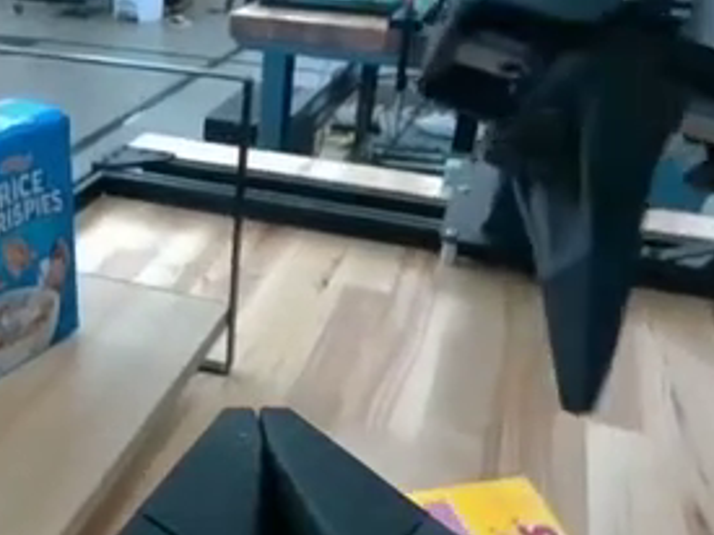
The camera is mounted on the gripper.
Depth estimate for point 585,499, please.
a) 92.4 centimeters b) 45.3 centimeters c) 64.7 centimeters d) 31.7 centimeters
b
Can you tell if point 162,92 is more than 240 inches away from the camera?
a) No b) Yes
a
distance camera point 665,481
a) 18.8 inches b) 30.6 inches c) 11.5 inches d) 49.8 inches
a
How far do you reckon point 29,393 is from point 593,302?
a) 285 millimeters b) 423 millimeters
a
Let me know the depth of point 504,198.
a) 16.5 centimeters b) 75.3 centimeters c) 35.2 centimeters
b
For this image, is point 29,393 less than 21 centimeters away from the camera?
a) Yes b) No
b
